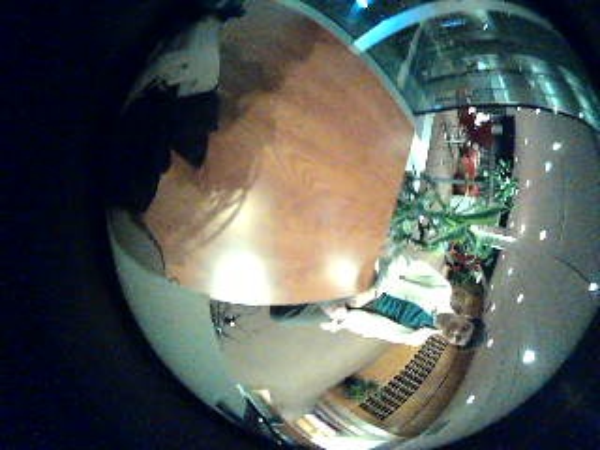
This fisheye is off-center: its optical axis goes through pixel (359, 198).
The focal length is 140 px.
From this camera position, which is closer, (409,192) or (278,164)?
(278,164)

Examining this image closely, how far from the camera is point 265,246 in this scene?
20.6 cm

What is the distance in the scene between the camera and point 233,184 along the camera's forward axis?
16.4 cm

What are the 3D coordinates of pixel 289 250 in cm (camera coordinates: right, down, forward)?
(-13.1, 9.8, 23.8)

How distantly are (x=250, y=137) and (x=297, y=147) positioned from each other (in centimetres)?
8.0

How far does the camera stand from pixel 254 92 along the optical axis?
6.07 inches

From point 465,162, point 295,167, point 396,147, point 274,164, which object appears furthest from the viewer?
point 465,162

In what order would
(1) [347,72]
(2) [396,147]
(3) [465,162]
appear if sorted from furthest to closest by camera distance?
(3) [465,162] → (2) [396,147] → (1) [347,72]

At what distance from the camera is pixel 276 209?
21.6 cm

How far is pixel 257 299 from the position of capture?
0.636 ft

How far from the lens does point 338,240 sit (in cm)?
31.4

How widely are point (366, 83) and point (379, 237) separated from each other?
1.431ft

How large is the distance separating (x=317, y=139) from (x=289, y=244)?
8.01 inches

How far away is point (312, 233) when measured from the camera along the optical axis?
0.27 meters

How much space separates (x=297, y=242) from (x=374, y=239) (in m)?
0.23

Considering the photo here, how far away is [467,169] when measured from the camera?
11.798 feet

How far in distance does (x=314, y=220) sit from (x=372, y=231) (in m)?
0.18

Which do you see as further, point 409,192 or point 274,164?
point 409,192

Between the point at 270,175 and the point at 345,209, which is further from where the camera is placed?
the point at 345,209

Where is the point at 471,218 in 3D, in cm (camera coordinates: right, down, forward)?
(44.0, 8.0, 46.0)

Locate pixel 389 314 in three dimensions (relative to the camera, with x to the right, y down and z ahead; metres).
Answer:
(0.160, 0.634, 0.624)

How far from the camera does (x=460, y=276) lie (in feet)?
14.09

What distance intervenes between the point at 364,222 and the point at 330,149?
0.20m
